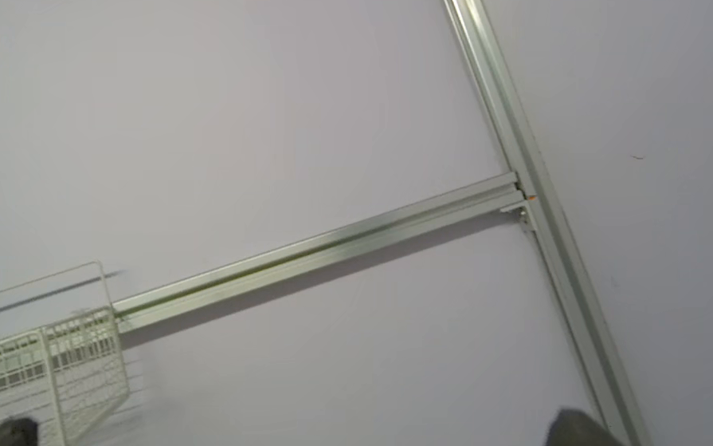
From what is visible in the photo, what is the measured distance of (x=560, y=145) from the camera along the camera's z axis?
54.3 cm

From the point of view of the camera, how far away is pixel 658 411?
0.551 metres

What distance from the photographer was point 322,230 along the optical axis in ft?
1.901

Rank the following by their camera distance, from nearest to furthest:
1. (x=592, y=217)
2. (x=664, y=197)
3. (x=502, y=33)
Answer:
(x=664, y=197)
(x=592, y=217)
(x=502, y=33)

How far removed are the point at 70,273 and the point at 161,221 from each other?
0.344 feet

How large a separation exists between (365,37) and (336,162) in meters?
0.136

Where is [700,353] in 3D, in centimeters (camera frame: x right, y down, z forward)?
(25.7, 8.7, 46.6)

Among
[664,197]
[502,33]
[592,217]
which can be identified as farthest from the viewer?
[502,33]

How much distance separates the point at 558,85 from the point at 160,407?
0.488 meters

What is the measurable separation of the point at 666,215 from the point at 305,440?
14.93 inches

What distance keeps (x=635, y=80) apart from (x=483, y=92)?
7.77 inches

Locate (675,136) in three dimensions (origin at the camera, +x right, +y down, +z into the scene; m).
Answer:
(0.219, -0.060, 0.402)

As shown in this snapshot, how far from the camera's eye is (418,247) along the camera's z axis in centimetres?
59.8

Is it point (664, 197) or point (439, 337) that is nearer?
point (664, 197)

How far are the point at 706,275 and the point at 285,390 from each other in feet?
1.233

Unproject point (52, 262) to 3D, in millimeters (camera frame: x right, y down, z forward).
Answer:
(-320, 39, 535)

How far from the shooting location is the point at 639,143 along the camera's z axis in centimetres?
43.9

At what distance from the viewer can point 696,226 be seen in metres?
0.415

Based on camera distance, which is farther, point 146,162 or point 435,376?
point 435,376

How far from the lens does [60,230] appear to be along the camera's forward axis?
1.764 feet

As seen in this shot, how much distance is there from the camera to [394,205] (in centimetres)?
59.0

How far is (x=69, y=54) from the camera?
1.777 feet

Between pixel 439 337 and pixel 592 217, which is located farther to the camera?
pixel 439 337
